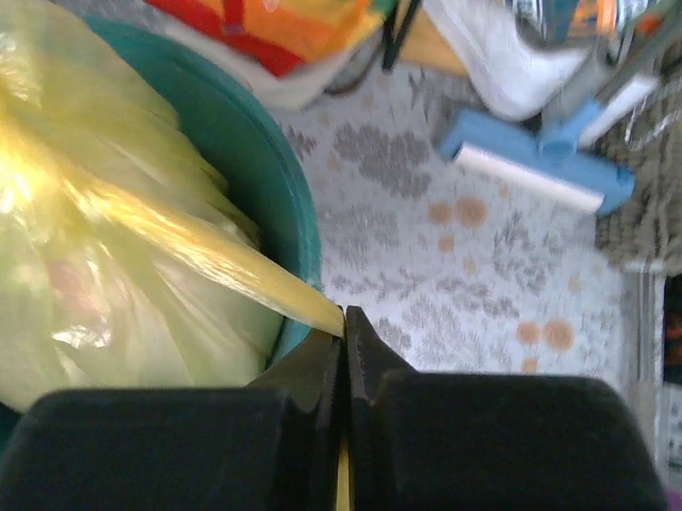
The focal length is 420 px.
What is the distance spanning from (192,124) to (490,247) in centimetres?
37.8

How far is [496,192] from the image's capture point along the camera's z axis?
1.689 ft

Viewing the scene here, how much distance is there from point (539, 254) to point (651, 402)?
209mm

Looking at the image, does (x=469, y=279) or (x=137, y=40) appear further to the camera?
(x=469, y=279)

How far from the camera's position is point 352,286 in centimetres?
46.7

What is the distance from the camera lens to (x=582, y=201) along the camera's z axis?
1.653 ft

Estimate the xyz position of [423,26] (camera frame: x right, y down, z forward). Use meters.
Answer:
(0.100, -0.290, 0.505)

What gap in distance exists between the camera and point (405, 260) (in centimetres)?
48.2

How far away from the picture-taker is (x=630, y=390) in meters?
0.49

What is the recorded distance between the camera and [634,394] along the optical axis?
19.19 inches

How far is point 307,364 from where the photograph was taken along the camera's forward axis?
9.0cm

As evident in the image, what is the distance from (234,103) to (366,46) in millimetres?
385

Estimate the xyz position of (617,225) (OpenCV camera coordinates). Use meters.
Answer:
(0.335, -0.044, 0.499)

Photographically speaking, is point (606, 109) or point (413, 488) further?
point (606, 109)

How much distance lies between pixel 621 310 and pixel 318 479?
1.860 ft

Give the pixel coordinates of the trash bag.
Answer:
[118, 245]

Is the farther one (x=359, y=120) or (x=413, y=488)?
(x=359, y=120)

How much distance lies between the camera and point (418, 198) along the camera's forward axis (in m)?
0.50
